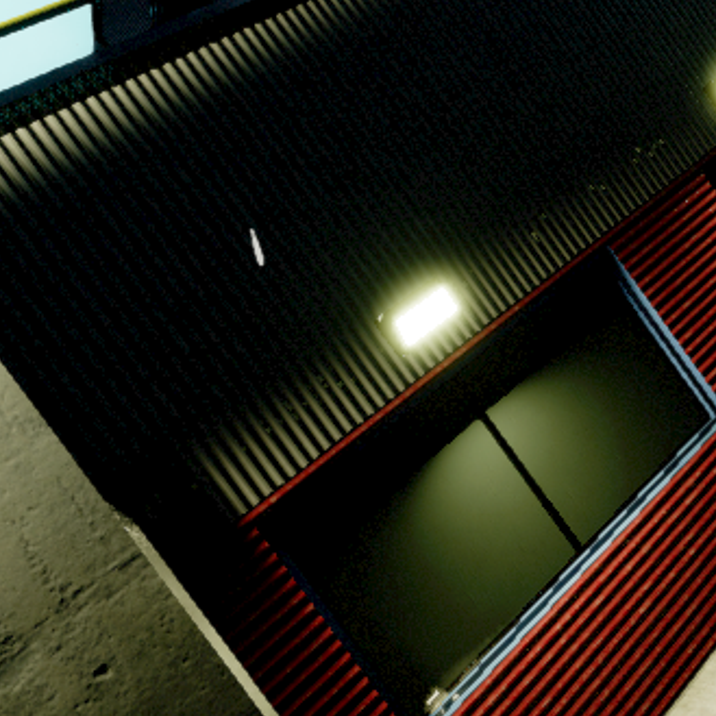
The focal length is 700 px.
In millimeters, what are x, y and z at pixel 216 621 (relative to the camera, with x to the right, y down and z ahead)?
(-714, 1348, 3593)

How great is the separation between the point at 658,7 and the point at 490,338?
332 cm

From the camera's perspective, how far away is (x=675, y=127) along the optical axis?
5.34 m

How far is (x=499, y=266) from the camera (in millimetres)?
4571

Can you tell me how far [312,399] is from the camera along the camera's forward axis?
400 centimetres

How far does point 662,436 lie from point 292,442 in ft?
8.78

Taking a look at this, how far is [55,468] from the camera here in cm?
334

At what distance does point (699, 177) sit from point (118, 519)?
15.7 feet

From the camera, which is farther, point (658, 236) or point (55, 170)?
point (658, 236)

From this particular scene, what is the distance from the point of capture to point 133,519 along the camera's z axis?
3583 mm

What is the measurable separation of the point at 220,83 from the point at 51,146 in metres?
1.06

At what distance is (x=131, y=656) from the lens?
10.7ft

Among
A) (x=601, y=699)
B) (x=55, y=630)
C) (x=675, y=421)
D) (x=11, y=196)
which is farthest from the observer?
(x=675, y=421)

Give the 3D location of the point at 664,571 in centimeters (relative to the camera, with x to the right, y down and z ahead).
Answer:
(200, 139, 445)

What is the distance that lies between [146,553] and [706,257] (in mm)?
4378

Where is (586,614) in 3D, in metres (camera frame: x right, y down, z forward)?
(1.41, 1.58, 4.21)

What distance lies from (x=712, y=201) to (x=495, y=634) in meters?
3.64

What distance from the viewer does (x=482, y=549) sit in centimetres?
424

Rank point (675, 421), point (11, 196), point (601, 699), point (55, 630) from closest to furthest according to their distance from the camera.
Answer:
1. point (55, 630)
2. point (11, 196)
3. point (601, 699)
4. point (675, 421)

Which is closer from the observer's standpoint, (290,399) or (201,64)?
(290,399)

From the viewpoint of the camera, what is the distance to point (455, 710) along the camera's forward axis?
3.85 metres

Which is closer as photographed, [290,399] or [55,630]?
[55,630]

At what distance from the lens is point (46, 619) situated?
10.5ft
